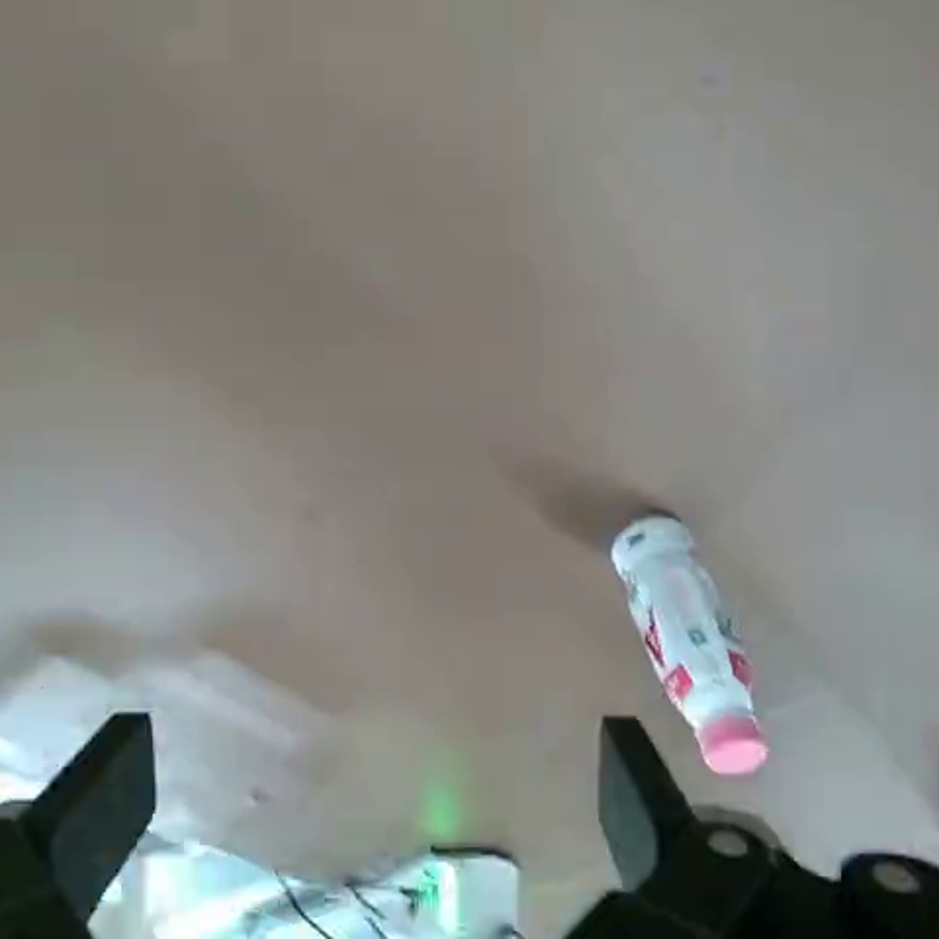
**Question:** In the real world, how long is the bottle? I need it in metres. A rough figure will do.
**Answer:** It comes to about 0.20 m.

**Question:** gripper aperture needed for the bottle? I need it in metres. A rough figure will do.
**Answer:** Best guess: 0.07 m.

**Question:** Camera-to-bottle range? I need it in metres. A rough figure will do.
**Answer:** Around 0.54 m.

